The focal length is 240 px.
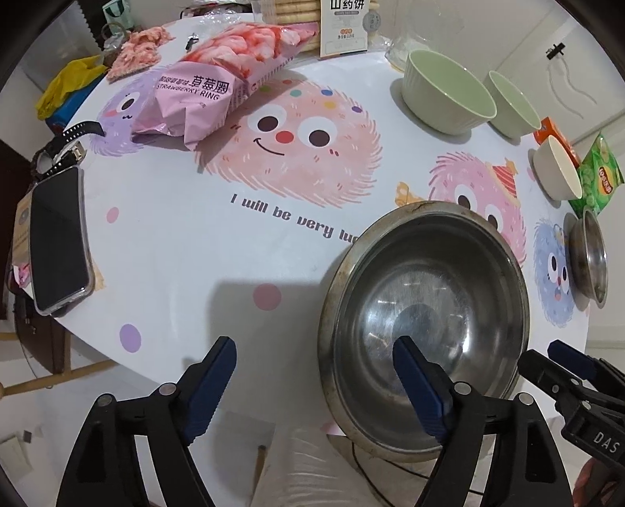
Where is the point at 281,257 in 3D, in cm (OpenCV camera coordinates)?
(-2.3, 0.3, 18.4)

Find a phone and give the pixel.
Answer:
[60,238]

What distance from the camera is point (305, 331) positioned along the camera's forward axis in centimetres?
17.5

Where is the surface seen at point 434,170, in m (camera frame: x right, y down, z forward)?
(0.125, -0.088, 0.220)

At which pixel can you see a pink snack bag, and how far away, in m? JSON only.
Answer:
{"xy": [218, 88], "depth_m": 0.148}

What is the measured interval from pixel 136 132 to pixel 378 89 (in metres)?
0.272

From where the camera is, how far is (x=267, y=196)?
19.3 cm

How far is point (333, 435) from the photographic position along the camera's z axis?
0.159 metres

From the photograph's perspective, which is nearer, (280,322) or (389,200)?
(280,322)

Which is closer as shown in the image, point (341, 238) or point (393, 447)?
point (393, 447)

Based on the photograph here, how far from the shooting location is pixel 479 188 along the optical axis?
0.226 meters

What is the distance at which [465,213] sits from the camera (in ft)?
0.493

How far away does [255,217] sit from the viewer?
0.189m

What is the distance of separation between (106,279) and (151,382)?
0.101m

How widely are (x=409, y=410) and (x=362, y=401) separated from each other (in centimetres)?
4.8

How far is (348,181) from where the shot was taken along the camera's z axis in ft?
0.671

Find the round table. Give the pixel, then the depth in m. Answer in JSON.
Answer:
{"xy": [175, 254], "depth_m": 0.175}

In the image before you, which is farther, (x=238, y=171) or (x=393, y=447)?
(x=238, y=171)

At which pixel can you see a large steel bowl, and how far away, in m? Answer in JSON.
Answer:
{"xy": [425, 313], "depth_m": 0.188}

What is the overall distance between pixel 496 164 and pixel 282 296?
315 millimetres

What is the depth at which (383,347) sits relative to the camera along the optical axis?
0.577 ft
